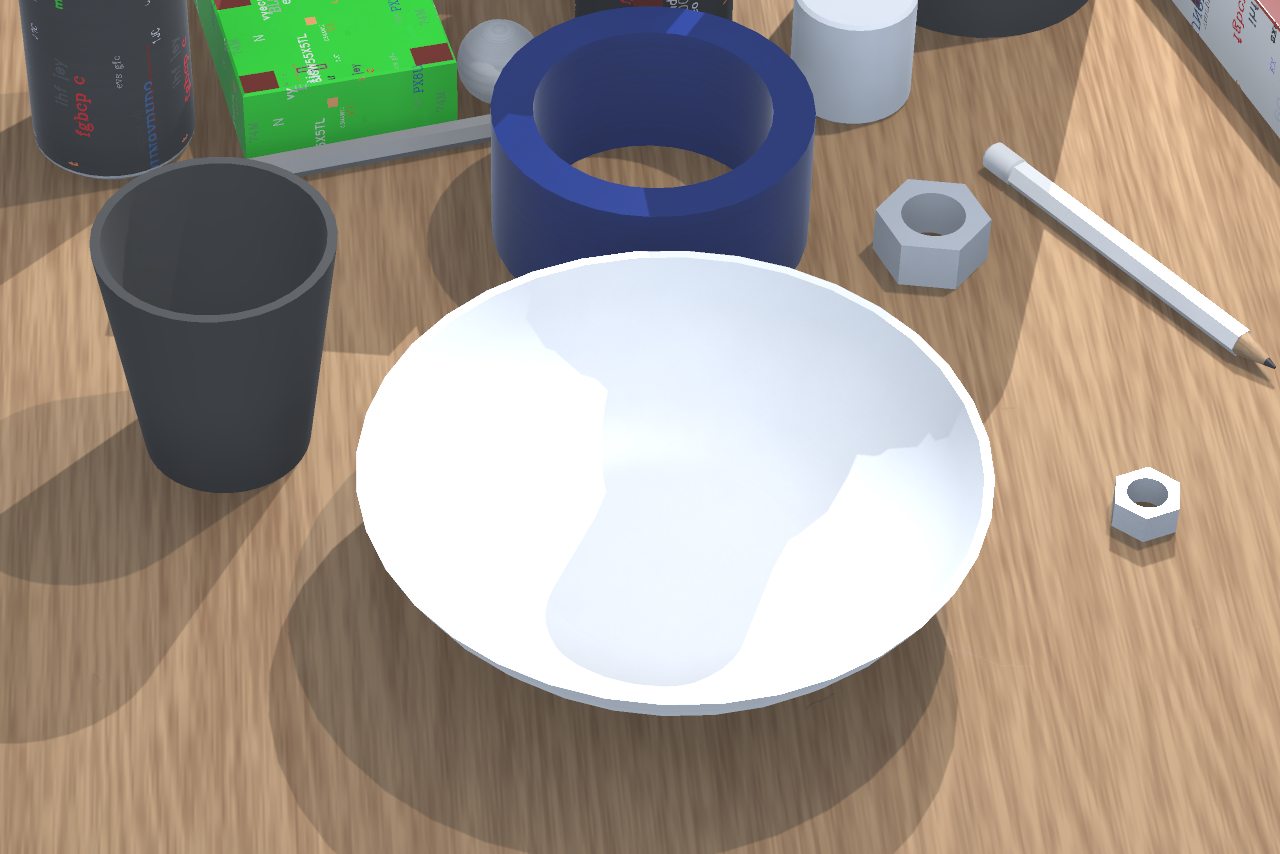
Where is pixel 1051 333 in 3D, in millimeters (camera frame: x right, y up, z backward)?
(130, 30, -1273)

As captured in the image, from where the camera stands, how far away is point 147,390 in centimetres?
118.8

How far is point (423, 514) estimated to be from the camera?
3.876 feet

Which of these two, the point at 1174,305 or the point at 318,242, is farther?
the point at 1174,305

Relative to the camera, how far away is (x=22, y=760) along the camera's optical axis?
44.87 inches

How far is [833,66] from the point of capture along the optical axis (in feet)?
4.352

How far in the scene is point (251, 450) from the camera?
47.33 inches

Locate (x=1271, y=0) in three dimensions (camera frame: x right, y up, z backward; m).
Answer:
(0.208, 0.141, -1.332)

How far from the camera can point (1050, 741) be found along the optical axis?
1152 millimetres

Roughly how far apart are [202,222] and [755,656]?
21.3cm

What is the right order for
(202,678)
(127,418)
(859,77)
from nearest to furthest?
(202,678) < (127,418) < (859,77)

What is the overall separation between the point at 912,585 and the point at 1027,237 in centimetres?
18.3

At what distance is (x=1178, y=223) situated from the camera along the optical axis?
1.311m

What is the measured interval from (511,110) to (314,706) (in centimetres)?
22.0

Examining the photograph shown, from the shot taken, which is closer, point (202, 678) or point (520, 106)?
point (202, 678)

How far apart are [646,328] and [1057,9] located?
23.1cm

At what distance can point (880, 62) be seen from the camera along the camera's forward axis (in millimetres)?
1326
